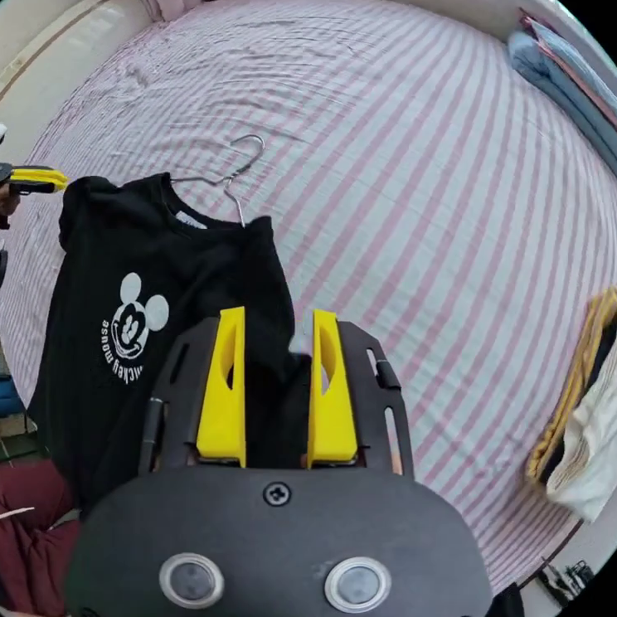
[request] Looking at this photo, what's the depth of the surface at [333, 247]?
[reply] 30.3 cm
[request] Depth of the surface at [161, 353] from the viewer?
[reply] 29.6 cm
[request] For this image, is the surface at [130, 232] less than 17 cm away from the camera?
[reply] no
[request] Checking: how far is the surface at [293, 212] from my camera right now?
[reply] 31.5 cm
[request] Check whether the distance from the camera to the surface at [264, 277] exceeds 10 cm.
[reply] yes
